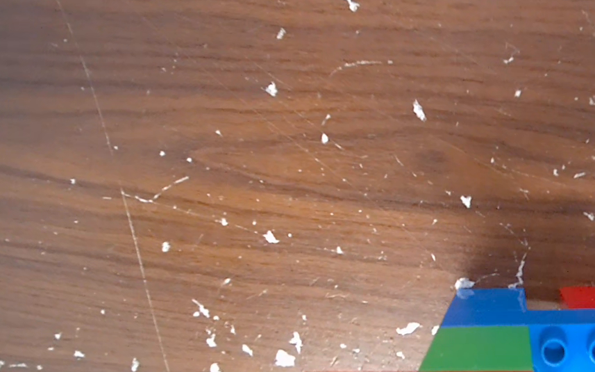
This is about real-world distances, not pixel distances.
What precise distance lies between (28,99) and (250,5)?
124mm

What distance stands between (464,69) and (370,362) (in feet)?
0.443

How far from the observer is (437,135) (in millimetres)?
206

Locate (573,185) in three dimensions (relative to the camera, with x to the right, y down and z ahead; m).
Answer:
(0.118, -0.002, 0.180)

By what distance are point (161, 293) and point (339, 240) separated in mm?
97

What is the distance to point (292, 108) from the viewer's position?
9.21 inches

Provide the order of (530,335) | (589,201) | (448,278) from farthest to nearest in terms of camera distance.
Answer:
(448,278) > (589,201) > (530,335)

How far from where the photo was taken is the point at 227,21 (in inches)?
9.71

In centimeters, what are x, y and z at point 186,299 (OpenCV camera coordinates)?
(-5.1, 5.3, 25.9)

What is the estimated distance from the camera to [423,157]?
8.20 inches

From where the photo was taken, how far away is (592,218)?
0.177 meters

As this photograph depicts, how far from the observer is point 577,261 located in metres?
0.179

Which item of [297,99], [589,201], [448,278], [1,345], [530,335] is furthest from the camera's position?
[1,345]

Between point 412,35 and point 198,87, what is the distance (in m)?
0.105

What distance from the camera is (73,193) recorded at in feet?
0.927

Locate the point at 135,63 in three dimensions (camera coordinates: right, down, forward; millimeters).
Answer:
(-71, -53, 266)

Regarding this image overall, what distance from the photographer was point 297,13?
0.762 ft

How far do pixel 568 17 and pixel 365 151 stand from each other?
105 millimetres

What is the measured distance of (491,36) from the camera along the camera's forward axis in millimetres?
195

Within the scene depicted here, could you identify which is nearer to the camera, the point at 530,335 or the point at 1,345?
the point at 530,335

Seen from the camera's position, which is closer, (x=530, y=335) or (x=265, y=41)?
(x=530, y=335)

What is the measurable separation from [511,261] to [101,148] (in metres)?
0.208

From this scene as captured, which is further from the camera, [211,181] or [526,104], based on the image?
[211,181]
